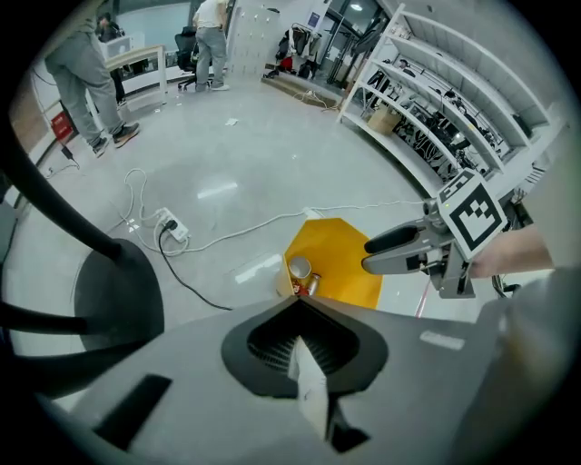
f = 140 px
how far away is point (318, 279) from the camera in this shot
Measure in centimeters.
It's 49.6cm away.
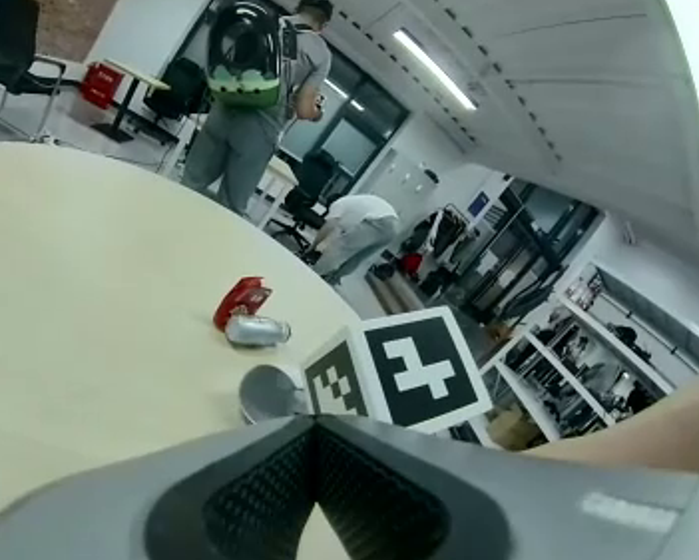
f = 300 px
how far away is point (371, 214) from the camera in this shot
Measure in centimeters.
It's 251.0cm away.
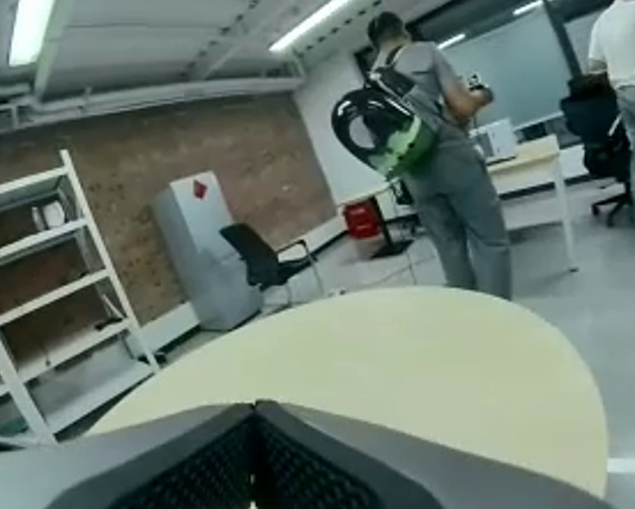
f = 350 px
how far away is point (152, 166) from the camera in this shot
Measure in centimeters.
It's 330.9cm away.
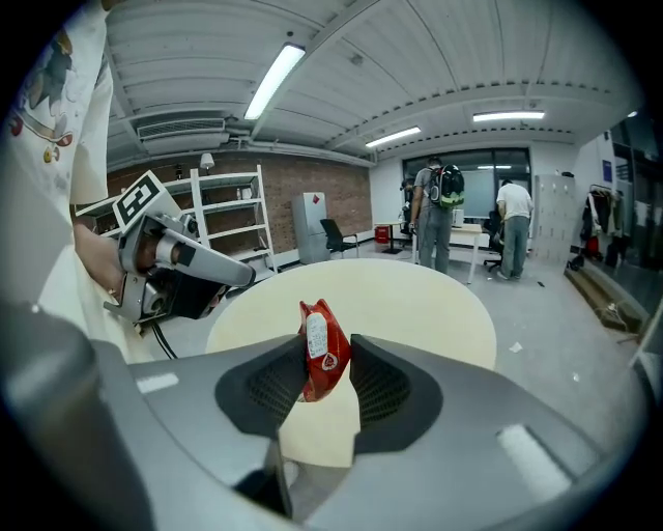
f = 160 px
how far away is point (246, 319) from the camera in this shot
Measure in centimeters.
It's 49.4cm away.
